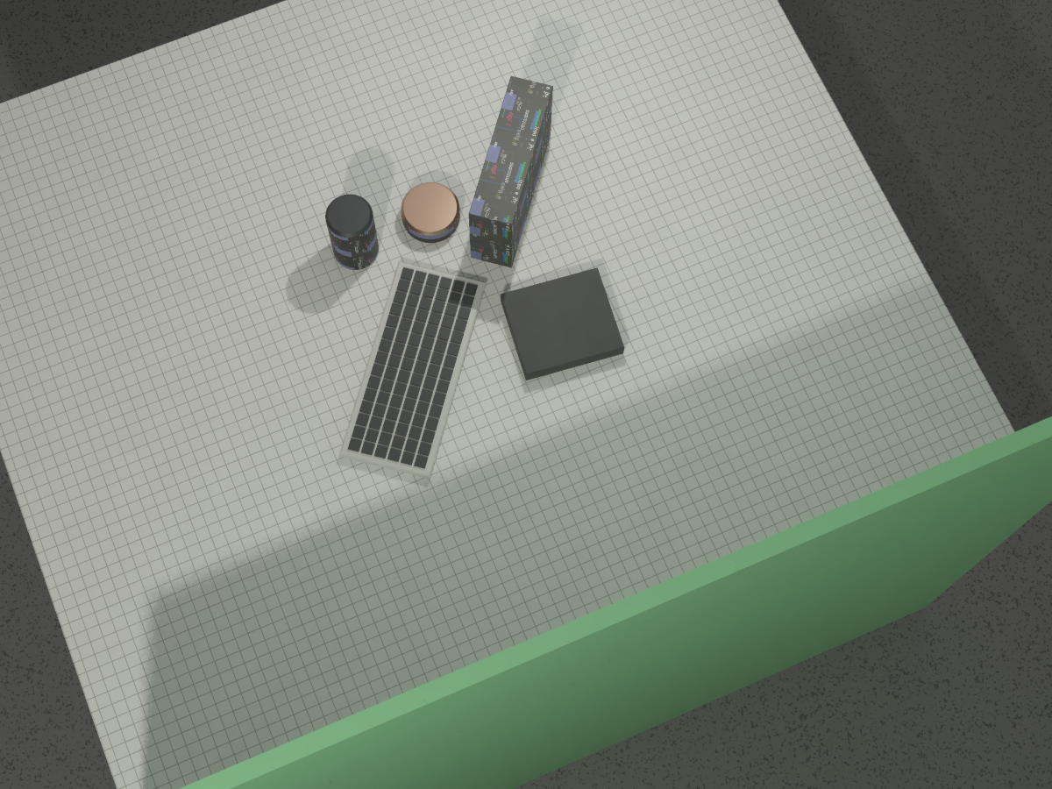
does the camera sit more than 10 feet from the can at (352, 231) Answer: No
i need the depth for the spot at (508, 233)
Roughly is fine. Tell me briefly. Answer: Approximately 8 feet.
What depth would a depth sensor at the camera report for the box at (510, 172)? Roughly is fine. Answer in a sentence. Answer: I'd say 8 feet.
What is the depth value of the spot at (481, 286)? Roughly is fine. Tell me briefly. Answer: About 8 feet.
